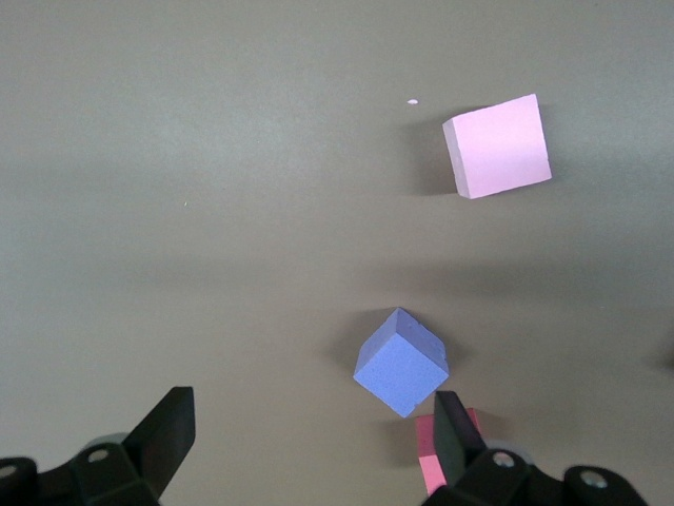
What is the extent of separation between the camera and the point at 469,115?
0.962ft

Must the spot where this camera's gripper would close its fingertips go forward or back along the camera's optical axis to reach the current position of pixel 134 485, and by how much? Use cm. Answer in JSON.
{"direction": "back", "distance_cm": 7.7}

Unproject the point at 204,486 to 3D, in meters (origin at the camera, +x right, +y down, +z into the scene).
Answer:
(-0.162, 0.274, 0.485)

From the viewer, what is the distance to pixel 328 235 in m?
0.390

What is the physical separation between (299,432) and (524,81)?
40.9 centimetres

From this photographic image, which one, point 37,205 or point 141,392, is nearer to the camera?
point 37,205

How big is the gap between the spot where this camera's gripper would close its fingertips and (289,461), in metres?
0.344

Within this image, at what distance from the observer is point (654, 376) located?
38.3cm

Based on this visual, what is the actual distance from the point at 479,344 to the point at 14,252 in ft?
1.642

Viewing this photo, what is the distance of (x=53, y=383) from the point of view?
476 mm

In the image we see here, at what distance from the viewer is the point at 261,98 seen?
36.8 cm

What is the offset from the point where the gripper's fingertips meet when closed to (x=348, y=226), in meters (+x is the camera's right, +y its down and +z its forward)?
(0.018, -0.092, 0.221)

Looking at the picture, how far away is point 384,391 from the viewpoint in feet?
1.169

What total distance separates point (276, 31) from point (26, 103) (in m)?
0.260

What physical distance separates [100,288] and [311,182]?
0.259 meters

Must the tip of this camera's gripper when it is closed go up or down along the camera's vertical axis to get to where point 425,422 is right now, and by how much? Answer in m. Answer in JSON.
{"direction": "down", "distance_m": 0.106}

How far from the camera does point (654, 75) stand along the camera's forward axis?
32.4cm

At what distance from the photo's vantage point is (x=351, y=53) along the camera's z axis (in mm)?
349

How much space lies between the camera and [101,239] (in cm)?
42.3

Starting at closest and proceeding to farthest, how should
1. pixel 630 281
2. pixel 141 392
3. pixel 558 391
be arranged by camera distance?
pixel 630 281 → pixel 558 391 → pixel 141 392

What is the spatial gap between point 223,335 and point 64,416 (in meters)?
0.242

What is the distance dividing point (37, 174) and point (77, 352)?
199mm

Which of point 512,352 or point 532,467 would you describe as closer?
point 532,467

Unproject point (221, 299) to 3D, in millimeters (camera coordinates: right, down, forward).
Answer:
(-122, 44, 421)

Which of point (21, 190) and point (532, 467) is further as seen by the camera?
point (21, 190)

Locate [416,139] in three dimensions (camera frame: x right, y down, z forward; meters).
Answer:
(0.067, -0.104, 0.359)

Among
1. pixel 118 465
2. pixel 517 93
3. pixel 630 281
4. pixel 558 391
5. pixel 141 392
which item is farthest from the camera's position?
pixel 141 392
